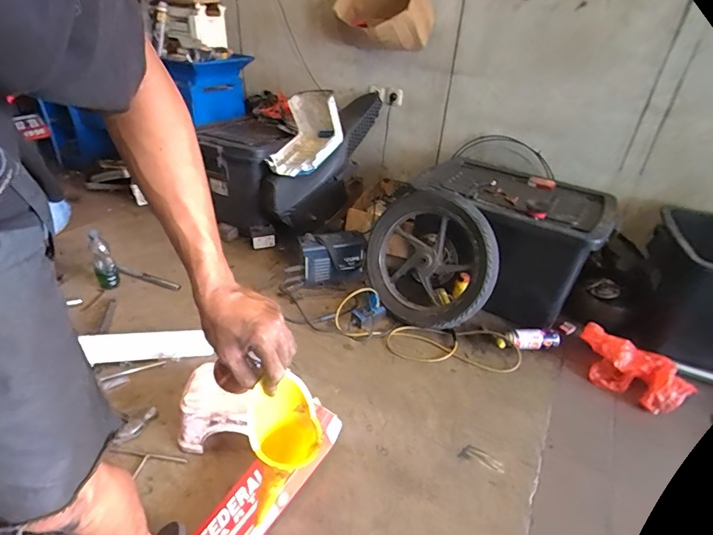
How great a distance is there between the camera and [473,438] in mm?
1154

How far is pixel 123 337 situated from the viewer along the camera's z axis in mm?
1395

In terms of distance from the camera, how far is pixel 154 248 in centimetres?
208.6

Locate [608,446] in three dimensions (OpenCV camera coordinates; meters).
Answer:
(0.703, 0.500, 1.146)

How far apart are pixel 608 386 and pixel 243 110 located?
225.9cm

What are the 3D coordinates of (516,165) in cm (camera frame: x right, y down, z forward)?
(68.1, -43.5, 174.7)

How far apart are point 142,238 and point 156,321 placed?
32.09 inches

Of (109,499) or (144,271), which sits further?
(144,271)

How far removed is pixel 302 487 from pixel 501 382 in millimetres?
705

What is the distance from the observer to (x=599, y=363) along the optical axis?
137.8cm

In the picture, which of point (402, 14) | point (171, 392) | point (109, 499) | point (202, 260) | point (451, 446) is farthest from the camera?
point (402, 14)

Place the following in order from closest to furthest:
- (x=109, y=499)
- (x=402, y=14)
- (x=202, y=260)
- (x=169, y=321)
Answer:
(x=202, y=260) < (x=109, y=499) < (x=169, y=321) < (x=402, y=14)

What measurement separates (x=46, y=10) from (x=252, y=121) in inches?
90.11

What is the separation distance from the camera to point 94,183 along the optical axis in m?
2.416

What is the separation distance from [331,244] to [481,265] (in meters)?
0.636

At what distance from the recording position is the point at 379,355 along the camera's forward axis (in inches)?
56.11

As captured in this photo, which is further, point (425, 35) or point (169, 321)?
point (425, 35)

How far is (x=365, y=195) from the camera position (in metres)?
1.981

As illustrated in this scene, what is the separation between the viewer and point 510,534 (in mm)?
956

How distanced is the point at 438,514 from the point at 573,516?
32.6 cm

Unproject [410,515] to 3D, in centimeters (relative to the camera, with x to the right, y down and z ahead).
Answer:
(12.9, 58.9, 98.0)

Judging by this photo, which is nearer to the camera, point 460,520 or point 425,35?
point 460,520

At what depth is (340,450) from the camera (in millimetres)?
1103
